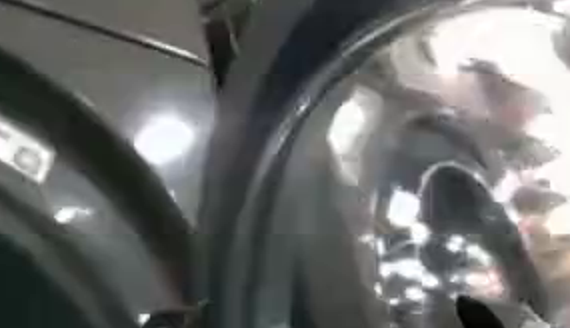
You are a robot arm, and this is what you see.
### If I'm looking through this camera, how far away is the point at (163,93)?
52.9 cm.

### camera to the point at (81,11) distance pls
48.1 cm.

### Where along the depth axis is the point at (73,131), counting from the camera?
44.0 cm.

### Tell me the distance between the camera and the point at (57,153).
43.9 cm.

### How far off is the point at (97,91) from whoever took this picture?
47.1 cm.

